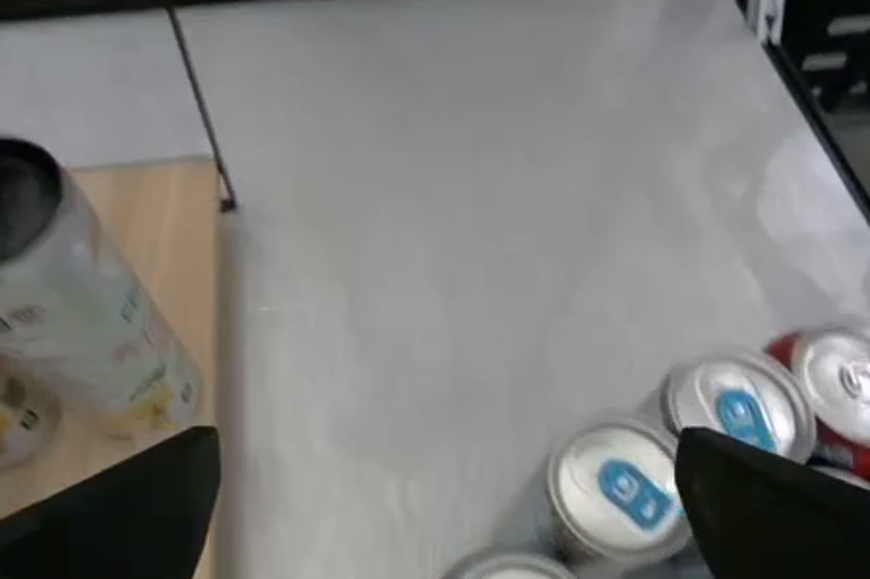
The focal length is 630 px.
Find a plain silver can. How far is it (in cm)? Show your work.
Location: (731, 392)
Edges: (664, 380), (813, 415)
Apparent span = √((813 − 664)² + (415 − 380)²) = 153 px
Actual span ≈ 5.4 cm
Distance from the camera = focal length × actual span ÷ apparent span = 630 × 5.4 ÷ 153 = 22.2 cm
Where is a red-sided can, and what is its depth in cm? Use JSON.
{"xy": [865, 382], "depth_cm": 24.7}
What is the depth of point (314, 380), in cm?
38.5
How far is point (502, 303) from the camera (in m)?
0.41
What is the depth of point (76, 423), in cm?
32.3
